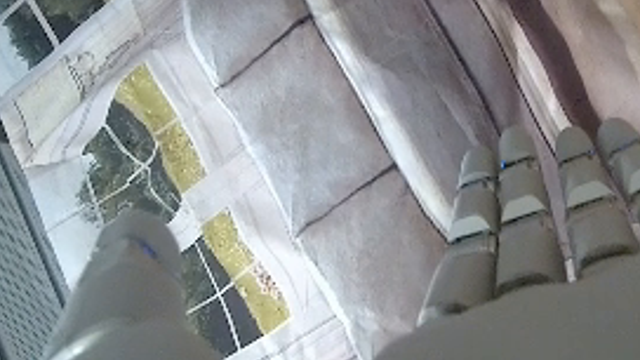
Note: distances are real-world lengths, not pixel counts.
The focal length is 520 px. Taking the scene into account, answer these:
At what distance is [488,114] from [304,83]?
0.213 metres

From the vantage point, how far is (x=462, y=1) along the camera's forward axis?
0.569 meters

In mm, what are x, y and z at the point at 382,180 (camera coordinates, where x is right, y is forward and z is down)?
(72, 586, 0)

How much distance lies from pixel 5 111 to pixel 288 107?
49.3 cm

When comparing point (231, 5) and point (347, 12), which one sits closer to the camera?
point (347, 12)

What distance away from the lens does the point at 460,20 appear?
569mm

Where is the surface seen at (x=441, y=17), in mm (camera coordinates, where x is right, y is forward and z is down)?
(137, 576, -169)

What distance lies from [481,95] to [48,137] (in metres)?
0.608

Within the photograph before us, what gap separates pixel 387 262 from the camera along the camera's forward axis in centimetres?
58.6

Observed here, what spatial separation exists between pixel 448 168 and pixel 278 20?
0.249 metres

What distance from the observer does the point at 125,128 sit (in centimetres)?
76.4

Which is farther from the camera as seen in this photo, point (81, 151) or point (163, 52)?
point (81, 151)

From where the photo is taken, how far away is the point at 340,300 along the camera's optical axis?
1.994 ft

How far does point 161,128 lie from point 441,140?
34.9cm

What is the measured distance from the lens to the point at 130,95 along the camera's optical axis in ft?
2.397

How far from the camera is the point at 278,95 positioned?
0.643m

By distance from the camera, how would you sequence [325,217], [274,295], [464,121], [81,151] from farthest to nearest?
[81,151]
[274,295]
[325,217]
[464,121]

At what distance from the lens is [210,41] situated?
26.44 inches

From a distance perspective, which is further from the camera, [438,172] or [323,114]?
[323,114]

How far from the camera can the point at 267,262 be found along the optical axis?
2.175 ft

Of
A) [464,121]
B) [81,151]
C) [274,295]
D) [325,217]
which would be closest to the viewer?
[464,121]

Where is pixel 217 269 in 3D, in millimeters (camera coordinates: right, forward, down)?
(-116, 722, 102)

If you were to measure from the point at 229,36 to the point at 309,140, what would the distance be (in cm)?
14.6
